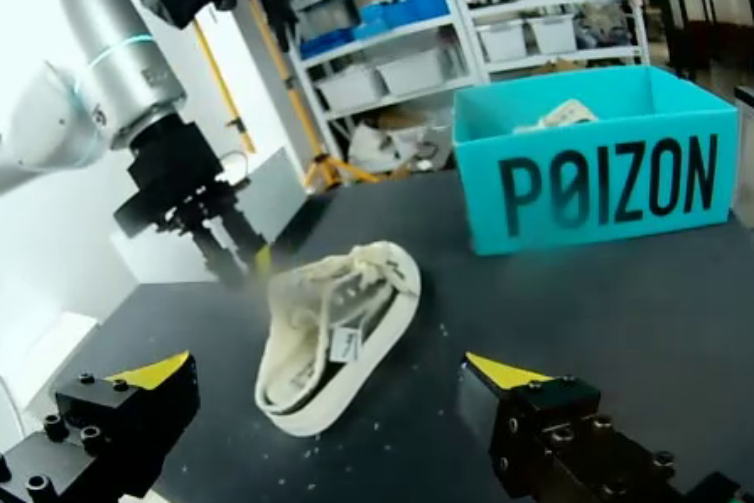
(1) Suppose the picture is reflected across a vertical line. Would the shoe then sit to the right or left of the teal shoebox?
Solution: right
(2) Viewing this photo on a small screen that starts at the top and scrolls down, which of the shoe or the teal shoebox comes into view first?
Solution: the teal shoebox
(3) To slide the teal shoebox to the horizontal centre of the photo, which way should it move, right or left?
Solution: left
